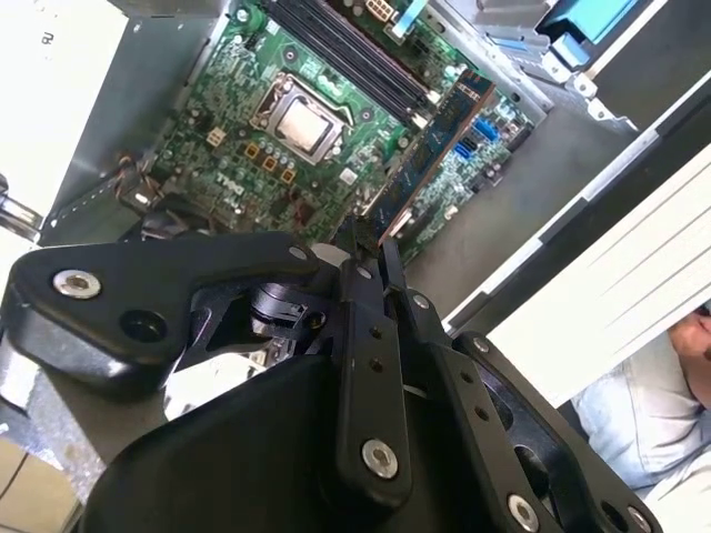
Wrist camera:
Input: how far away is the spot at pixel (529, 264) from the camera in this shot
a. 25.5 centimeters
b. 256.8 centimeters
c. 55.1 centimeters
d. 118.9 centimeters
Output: a.
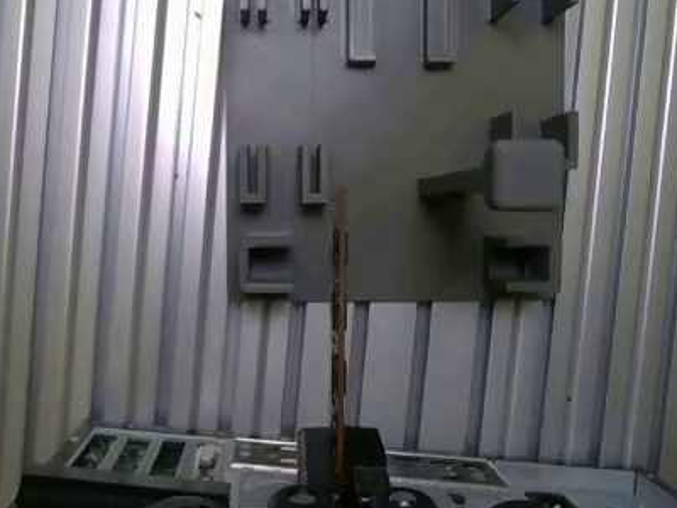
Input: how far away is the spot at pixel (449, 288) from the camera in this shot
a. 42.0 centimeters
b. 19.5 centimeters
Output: a.
